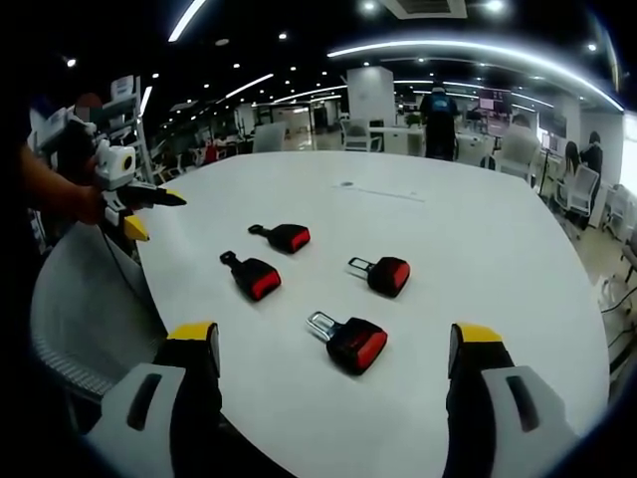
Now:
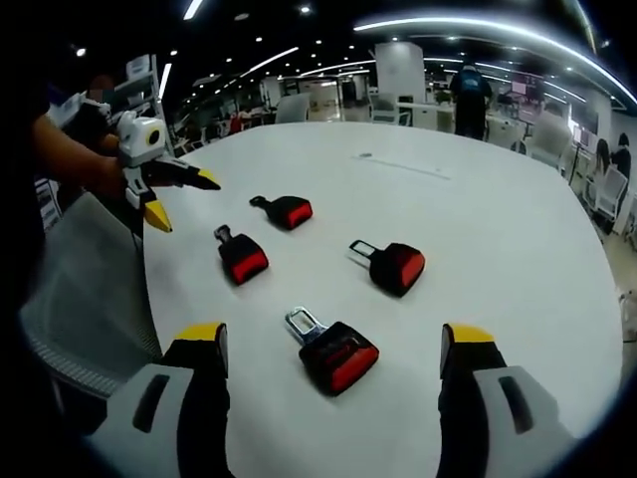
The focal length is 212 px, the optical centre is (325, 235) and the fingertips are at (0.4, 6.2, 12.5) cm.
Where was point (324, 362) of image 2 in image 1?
[348, 348]
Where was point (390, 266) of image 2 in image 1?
[384, 275]
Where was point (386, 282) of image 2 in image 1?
[382, 287]
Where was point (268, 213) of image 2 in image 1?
[269, 240]
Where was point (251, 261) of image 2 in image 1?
[266, 280]
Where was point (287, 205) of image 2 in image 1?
[288, 232]
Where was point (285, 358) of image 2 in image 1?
[311, 354]
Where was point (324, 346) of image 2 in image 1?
[347, 334]
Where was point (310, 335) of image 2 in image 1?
[330, 331]
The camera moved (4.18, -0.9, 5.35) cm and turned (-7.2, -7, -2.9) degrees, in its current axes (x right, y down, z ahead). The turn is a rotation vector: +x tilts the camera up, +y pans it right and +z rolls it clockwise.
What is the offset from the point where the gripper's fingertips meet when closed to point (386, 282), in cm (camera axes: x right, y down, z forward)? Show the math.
Match in image 1: (382, 287)
Lens distortion: small
Without the rotation = (382, 287) rotated by (7.2, 7, 2.9) degrees = (407, 264)
Shift in x = 407 − 386 = 21 px
Pixels from centre = 407 − 325 = 82 px
Depth = (focal length × move right − pixels from centre × move ahead) ÷ shift = (212 × 4.18 − 82 × 5.35) ÷ 21 = (886.16 − 438.7) ÷ 21 = 447.46 ÷ 21 = 21.3 cm
Right of the camera ≈ 6.5 cm
Down from the camera ≈ 5.0 cm
From the fingertips = (right, down, depth) − fingertips = (6.5, 5.0, 21.3) − (0.4, 6.2, 12.5) = (6.1, -1.2, 8.8) cm
Between the fingers? no
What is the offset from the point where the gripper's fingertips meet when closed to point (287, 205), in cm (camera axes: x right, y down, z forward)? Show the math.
Match in image 1: (288, 232)
Lens distortion: small
Without the rotation = (288, 232) rotated by (7.2, 7, 2.9) degrees = (315, 204)
Shift in x = 315 − 287 = 28 px
Pixels from centre = 315 − 325 = -10 px
Depth = (focal length × move right − pixels from centre × move ahead) ÷ shift = (212 × 4.18 − (-10) × 5.35) ÷ 28 = (886.16 − (-53.5)) ÷ 28 = 939.66 ÷ 28 = 33.6 cm
Right of the camera = (x − centre x) × depth ÷ focal length = (287 − 325) × 33.6 ÷ 212 = -6.0 cm
Down from the camera = (y − centre y) × depth ÷ focal length = (205 − 235) × 33.6 ÷ 212 = -4.8 cm
From the fingertips = (right, down, depth) − fingertips = (-6.0, -4.8, 33.6) − (0.4, 6.2, 12.5) = (-6.4, -11.0, 21.1) cm
Between the fingers? no
